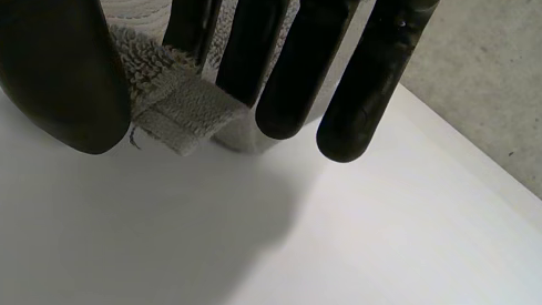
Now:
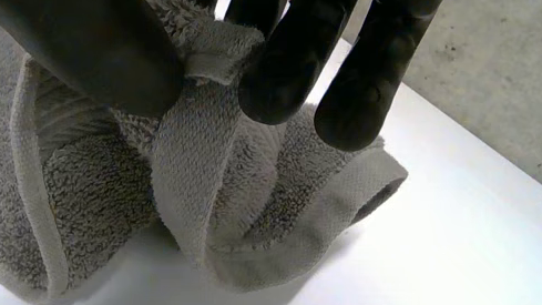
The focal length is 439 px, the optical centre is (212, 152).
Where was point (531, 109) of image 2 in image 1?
[507, 86]
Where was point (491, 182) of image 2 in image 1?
[472, 171]
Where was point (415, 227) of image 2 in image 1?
[416, 236]
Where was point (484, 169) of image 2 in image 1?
[461, 155]
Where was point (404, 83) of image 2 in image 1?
hidden
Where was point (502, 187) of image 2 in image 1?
[484, 178]
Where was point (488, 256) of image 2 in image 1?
[509, 278]
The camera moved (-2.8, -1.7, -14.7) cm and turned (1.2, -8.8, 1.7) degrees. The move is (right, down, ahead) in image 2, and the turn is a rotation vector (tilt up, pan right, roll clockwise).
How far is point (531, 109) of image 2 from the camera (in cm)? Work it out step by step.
Same point in image 1: (507, 86)
Lens distortion: small
Without the rotation = (507, 86) rotated by (-1.2, 8.8, -1.7) degrees = (613, 77)
Parallax in x = 613 - 531 = 82 px
Pixels from centre = 613 - 212 = 401 px
Depth = (focal length · move right - pixels from centre · move ahead) / parallax = (439 · (-2.8) - 401 · (-14.7)) / 82 = (-1229.2 - (-5894.7)) / 82 = 4665.5 / 82 = 56.9 cm
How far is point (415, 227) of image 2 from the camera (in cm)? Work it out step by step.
Same point in image 1: (416, 236)
Lens distortion: small
Without the rotation = (416, 236) rotated by (-1.2, 8.8, -1.7) degrees = (509, 246)
Parallax in x = 509 - 415 = 94 px
Pixels from centre = 509 - 212 = 297 px
Depth = (focal length · move right - pixels from centre · move ahead) / parallax = (439 · (-2.8) - 297 · (-14.7)) / 94 = (-1229.2 - (-4365.9)) / 94 = 3136.7 / 94 = 33.4 cm
